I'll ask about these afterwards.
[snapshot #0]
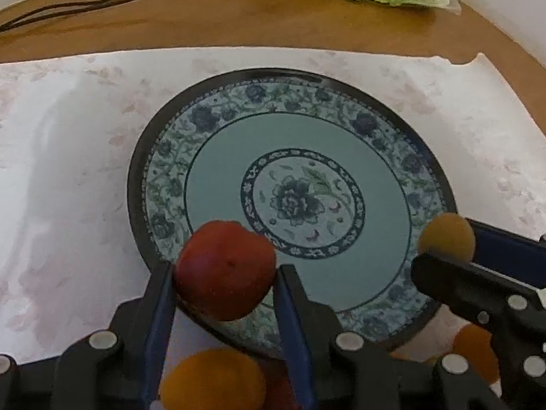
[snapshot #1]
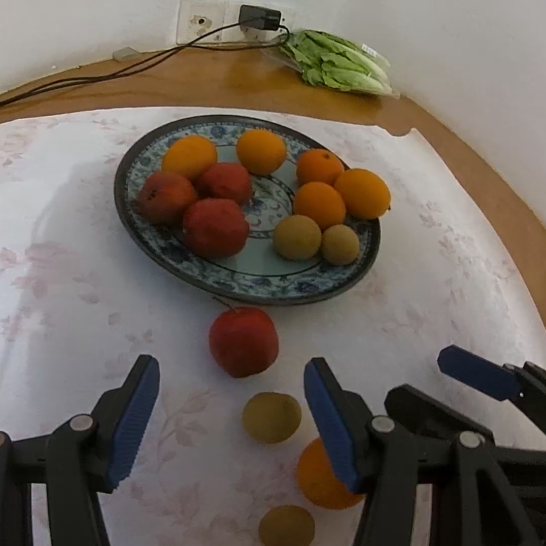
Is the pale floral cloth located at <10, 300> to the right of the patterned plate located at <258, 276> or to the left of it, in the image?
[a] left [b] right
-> [a] left
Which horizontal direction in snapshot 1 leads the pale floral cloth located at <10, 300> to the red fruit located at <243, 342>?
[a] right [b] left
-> [a] right
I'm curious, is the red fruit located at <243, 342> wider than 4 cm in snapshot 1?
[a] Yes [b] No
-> [b] No
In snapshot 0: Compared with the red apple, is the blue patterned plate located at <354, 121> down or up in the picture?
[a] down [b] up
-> [b] up
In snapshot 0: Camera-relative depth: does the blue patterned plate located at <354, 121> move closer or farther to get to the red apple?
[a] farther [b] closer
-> [b] closer
